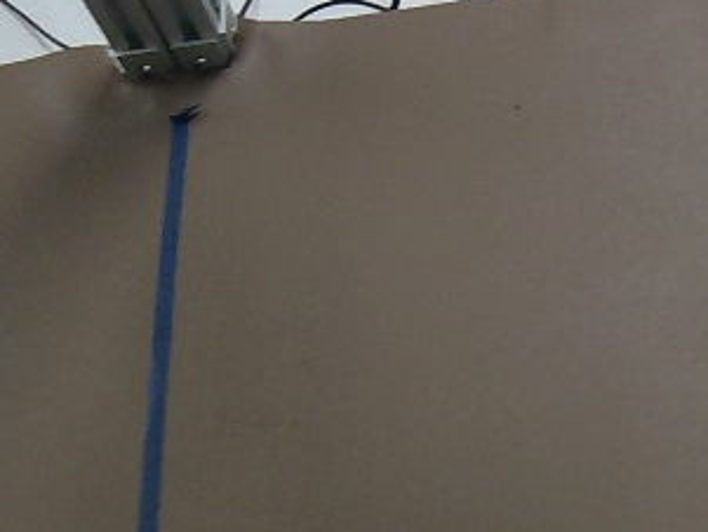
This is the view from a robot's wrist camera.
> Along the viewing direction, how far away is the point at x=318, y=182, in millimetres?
579 millimetres
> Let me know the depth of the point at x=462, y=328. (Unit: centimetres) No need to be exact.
52 centimetres
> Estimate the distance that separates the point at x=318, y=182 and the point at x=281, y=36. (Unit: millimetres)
104 millimetres
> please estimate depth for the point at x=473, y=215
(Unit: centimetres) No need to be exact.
55 centimetres
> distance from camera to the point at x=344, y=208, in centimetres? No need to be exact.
57 centimetres
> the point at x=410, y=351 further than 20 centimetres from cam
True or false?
true
